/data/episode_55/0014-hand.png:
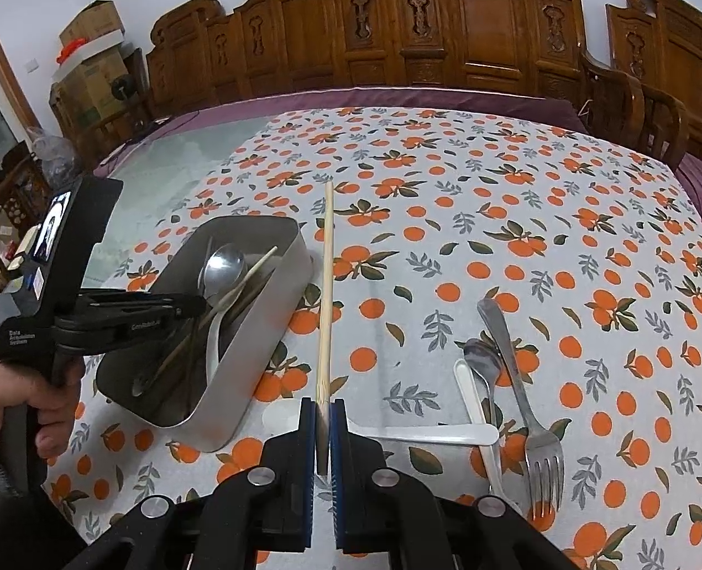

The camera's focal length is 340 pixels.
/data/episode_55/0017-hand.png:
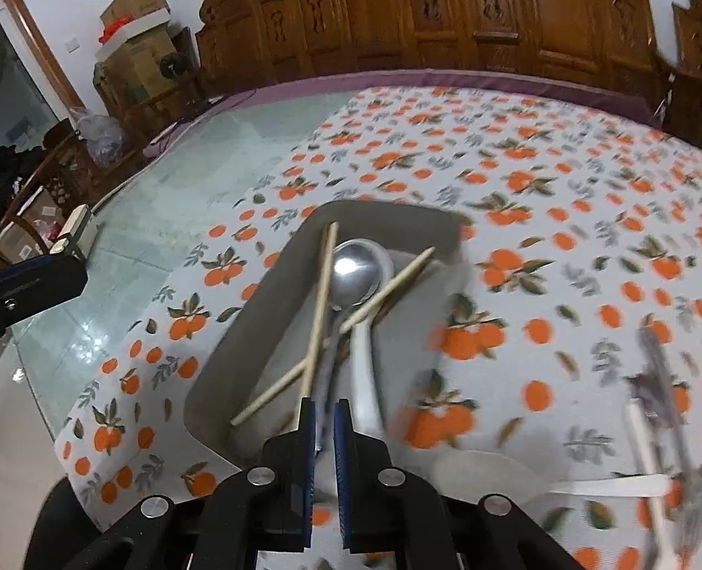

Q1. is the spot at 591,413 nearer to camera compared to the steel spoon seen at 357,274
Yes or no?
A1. yes

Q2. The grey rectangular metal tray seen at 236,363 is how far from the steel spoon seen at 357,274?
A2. 10.9 cm

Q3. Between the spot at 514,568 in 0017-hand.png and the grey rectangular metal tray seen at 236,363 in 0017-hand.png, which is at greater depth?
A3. the grey rectangular metal tray seen at 236,363 in 0017-hand.png

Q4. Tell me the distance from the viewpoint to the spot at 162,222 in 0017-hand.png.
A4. 48.4 cm

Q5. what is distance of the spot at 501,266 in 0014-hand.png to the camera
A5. 29.7 cm

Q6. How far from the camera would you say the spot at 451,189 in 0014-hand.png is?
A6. 39.0 cm

